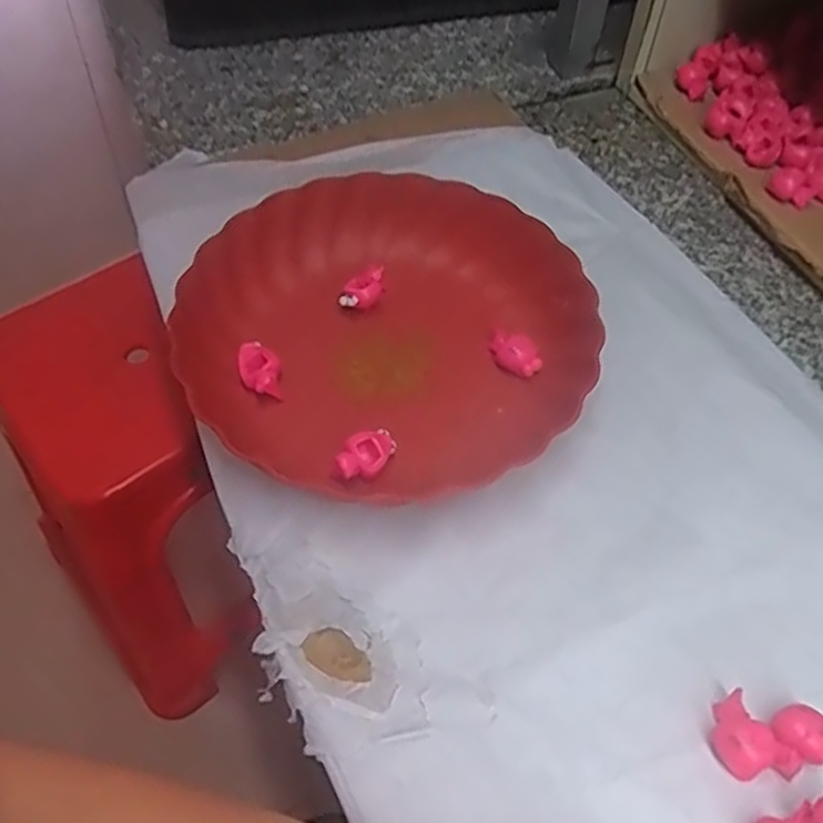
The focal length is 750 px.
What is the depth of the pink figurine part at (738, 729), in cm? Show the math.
Endpoints: (714, 703), (764, 770)
Real span ≈ 3.8 cm
Apparent span = √((764 − 714)² + (770 − 703)²) = 84 px
Distance = focal length × real span / apparent span = 750 × 3.8 / 84 = 33.9 cm
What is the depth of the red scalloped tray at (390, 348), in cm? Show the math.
Endpoints: (168, 335), (605, 335)
Real span ≈ 26.7 cm
Apparent span = 605 − 168 = 437 px
Distance = focal length × real span / apparent span = 750 × 26.7 / 437 = 45.8 cm
